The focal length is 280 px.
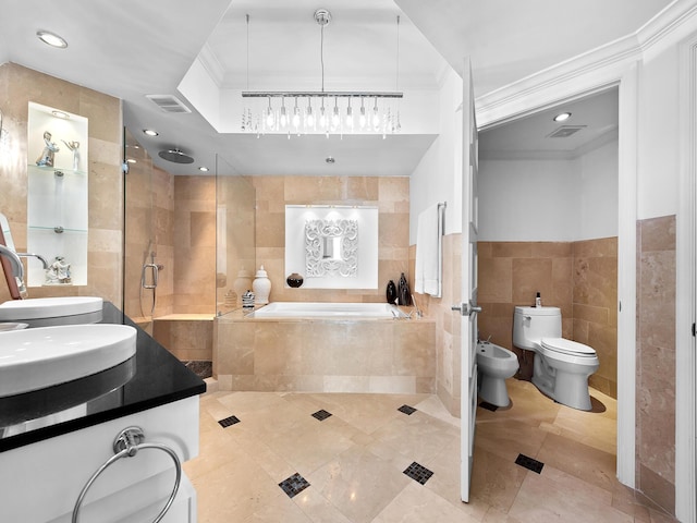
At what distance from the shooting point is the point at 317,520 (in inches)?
49.4

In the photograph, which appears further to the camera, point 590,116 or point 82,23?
point 590,116

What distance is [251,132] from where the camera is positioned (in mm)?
2455

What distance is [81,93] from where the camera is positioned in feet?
6.23

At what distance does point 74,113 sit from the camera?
1888 mm

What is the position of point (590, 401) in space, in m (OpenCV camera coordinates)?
(2.05, 1.19, 2.38)

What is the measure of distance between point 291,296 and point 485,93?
9.42 ft

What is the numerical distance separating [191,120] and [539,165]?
3312mm

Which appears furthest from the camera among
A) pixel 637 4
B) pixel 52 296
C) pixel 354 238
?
pixel 354 238

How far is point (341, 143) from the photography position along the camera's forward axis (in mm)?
2631

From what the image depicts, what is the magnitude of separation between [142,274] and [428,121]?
301 centimetres

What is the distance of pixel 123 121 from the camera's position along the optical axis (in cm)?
227

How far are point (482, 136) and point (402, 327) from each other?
5.93 feet

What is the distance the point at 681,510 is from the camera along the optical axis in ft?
4.16

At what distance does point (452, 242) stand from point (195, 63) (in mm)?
2343

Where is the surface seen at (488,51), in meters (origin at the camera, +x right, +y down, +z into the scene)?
(0.79, -1.19, 1.59)

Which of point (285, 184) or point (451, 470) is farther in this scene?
point (285, 184)

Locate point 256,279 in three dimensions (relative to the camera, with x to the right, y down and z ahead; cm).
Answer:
(-115, 22, 350)

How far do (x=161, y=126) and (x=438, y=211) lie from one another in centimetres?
247

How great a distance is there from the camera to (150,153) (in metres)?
2.91

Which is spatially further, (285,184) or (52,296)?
(285,184)

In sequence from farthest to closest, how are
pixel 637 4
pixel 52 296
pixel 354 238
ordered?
pixel 354 238
pixel 52 296
pixel 637 4

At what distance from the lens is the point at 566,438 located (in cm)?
186
